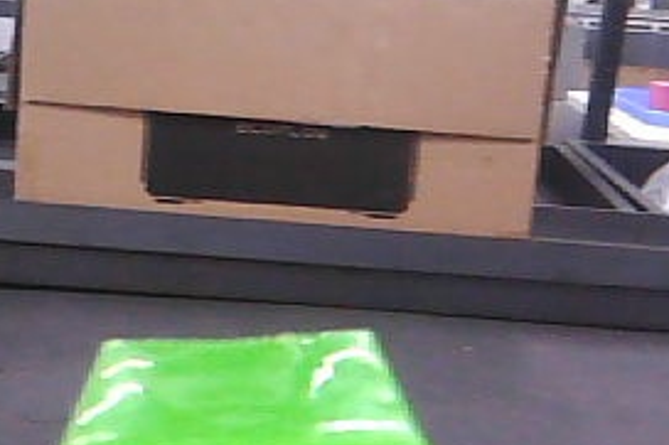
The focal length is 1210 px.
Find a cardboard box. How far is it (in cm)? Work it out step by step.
Position in the image: (188, 87)
Edges: (21, 75), (541, 114)
Size in pixels = √((541 - 21)² + (114 - 75)²) = 521 px
Actual size ≈ 44.4 cm
Depth = focal length · actual size / size in pixels = 1210 · 44.4 / 521 = 103.1 cm
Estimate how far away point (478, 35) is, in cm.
102.8
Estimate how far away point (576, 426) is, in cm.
86.7
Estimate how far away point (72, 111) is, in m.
1.04
